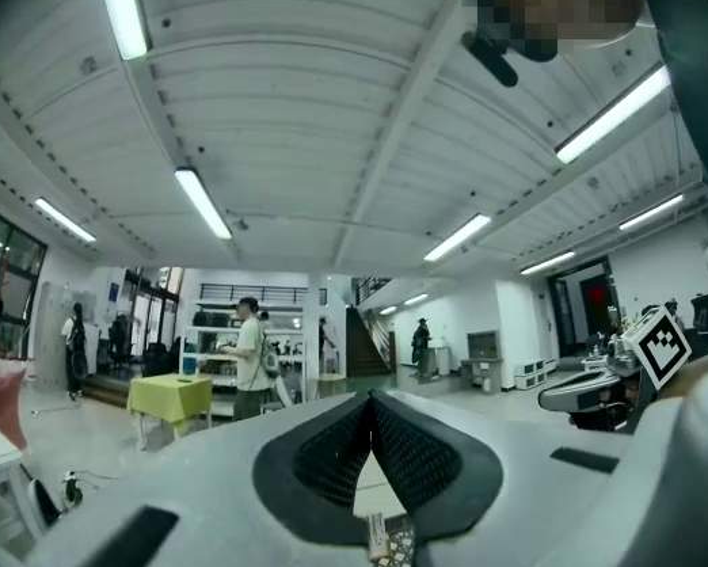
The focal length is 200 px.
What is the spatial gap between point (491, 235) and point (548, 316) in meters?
3.612

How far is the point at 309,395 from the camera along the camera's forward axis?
3.076m

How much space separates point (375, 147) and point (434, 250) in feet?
5.328

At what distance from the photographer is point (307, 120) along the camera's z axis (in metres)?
1.399

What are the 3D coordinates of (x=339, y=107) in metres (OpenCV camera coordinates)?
(-0.125, -1.352, 1.311)

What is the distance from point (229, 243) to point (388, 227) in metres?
2.546

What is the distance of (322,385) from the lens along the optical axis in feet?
10.158

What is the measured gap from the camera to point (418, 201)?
93.75 inches

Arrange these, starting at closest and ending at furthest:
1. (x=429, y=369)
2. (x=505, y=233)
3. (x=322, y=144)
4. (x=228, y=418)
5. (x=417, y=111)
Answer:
(x=417, y=111) < (x=322, y=144) < (x=228, y=418) < (x=505, y=233) < (x=429, y=369)

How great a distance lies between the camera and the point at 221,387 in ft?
10.345

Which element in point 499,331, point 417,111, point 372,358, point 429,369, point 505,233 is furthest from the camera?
point 372,358

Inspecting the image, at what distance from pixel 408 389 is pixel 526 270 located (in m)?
3.443

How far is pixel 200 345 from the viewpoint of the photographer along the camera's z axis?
2.829 metres

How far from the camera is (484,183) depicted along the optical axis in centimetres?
198.0

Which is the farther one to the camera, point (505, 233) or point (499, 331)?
point (499, 331)

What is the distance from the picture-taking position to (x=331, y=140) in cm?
160.4

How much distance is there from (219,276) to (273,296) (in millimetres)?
1857

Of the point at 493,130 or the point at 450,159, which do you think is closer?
the point at 493,130

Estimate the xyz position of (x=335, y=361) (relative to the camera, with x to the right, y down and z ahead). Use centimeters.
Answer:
(-51.1, 212.9, 537.3)

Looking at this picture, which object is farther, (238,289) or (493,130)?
(238,289)

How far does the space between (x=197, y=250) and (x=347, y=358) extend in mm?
4356

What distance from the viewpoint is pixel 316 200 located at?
7.814 feet

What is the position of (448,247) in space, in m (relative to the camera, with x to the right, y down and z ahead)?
(1.283, -0.501, 2.627)
